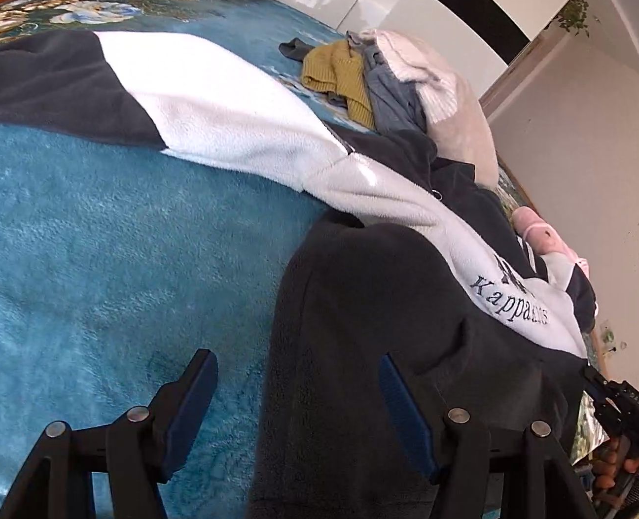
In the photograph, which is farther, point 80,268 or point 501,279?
point 501,279

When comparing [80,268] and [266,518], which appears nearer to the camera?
[266,518]

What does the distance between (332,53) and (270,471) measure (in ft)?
1.74

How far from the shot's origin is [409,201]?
19.9cm

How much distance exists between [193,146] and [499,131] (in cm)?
364.6

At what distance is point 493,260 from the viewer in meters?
0.23

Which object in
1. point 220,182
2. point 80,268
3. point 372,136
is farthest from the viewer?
point 372,136

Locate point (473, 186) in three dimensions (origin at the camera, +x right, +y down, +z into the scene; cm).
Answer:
(21.9, -10.5, 38.2)

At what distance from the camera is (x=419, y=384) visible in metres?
0.09

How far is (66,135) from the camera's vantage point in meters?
0.14

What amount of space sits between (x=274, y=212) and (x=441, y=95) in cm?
30.3

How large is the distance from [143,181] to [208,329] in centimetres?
9.7

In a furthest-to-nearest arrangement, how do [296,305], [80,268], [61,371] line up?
[296,305] > [80,268] > [61,371]

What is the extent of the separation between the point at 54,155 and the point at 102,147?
0.109 feet

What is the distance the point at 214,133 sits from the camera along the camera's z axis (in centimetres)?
16.4

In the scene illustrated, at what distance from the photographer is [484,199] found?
365mm

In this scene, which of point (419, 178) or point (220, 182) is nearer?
point (220, 182)

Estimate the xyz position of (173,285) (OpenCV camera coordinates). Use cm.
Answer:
(-6.8, 1.2, 13.0)

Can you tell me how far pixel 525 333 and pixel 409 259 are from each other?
176 mm

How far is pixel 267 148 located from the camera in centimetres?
17.6

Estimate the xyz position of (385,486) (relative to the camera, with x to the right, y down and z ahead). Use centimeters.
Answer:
(3.3, 10.5, 11.0)

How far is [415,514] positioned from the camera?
10.3cm

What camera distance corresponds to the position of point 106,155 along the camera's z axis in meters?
0.15
